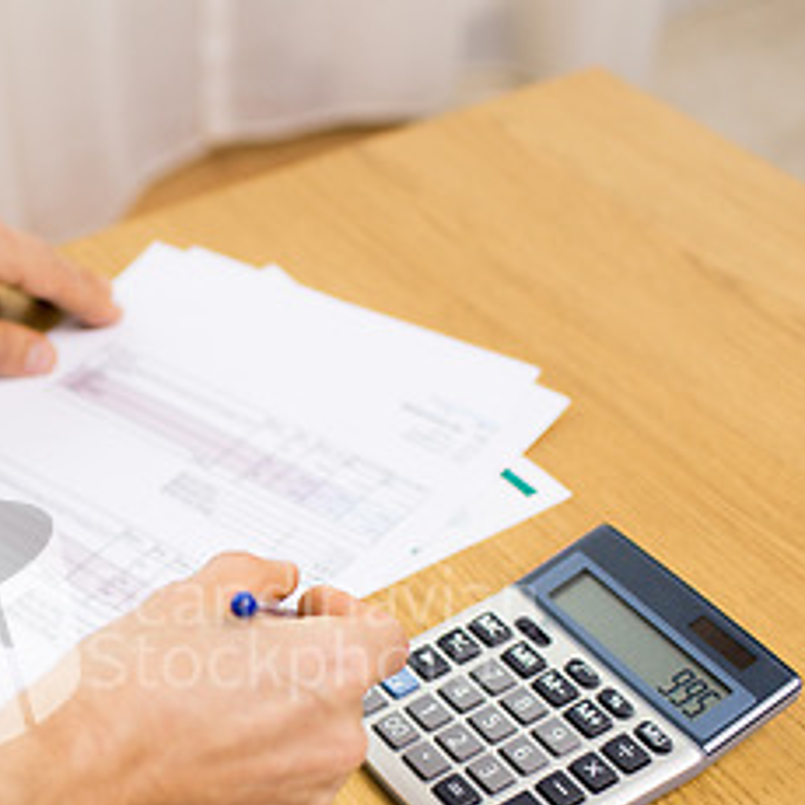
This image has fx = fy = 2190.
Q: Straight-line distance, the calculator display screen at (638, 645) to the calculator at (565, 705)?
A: roughly 3.5 centimeters
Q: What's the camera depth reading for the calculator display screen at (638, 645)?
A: Maybe 70.5 centimeters.
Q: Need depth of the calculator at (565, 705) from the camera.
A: About 69.3 centimeters from the camera.
